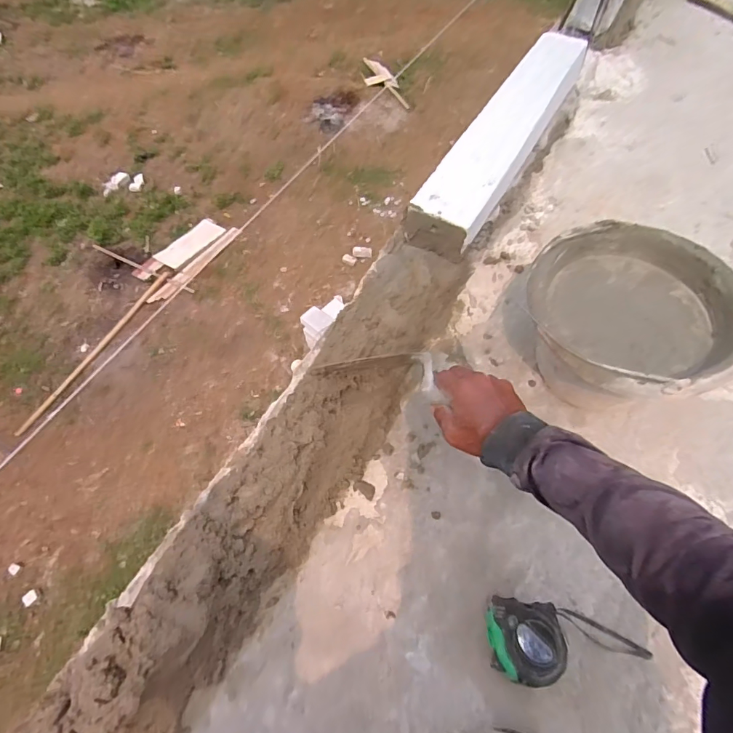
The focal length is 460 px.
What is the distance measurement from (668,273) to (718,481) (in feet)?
0.918

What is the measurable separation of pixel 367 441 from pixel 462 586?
20.9 centimetres

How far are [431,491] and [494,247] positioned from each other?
1.444ft

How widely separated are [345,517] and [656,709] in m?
0.379

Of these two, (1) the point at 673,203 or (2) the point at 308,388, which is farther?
(1) the point at 673,203

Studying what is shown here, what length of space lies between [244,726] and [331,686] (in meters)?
0.095

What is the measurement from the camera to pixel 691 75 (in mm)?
1038

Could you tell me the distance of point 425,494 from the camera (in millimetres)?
590

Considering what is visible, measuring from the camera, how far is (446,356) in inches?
26.96

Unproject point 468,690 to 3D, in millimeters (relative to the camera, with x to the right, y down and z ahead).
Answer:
(110, 348, 489)

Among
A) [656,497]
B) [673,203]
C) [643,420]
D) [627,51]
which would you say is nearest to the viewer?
[656,497]

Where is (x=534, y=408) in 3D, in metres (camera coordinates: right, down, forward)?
(0.241, 0.060, 0.653)

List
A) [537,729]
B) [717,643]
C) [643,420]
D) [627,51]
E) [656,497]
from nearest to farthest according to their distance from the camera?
[717,643] < [656,497] < [537,729] < [643,420] < [627,51]

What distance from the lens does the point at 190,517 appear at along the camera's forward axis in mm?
568

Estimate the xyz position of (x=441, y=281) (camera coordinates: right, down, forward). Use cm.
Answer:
(11.4, -13.1, 69.7)

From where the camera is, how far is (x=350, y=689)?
1.621 ft

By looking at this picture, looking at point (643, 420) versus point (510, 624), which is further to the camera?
point (643, 420)

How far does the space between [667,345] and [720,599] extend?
34.9cm

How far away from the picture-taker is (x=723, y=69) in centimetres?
108.1

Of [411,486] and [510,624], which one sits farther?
[411,486]

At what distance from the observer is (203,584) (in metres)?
0.480

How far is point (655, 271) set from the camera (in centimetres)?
60.8

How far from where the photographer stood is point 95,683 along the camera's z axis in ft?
1.441
